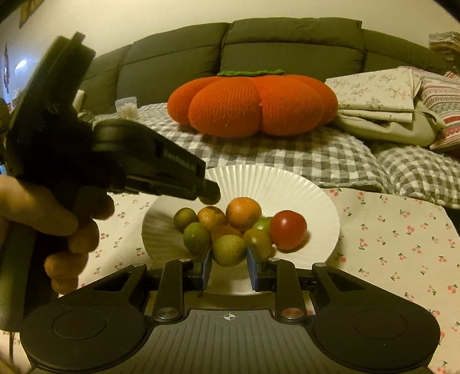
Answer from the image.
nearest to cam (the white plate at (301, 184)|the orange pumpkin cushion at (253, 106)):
the white plate
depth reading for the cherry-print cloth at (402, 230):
22 cm
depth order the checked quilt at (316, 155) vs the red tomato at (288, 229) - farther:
the checked quilt
